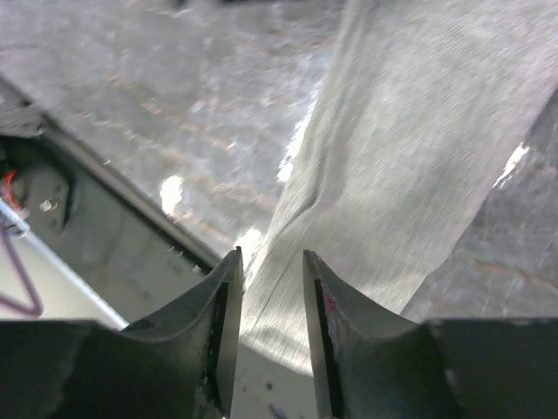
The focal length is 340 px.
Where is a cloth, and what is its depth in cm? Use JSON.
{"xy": [437, 86], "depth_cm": 14.5}
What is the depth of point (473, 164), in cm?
14.9
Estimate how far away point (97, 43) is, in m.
0.226
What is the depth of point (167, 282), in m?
0.274
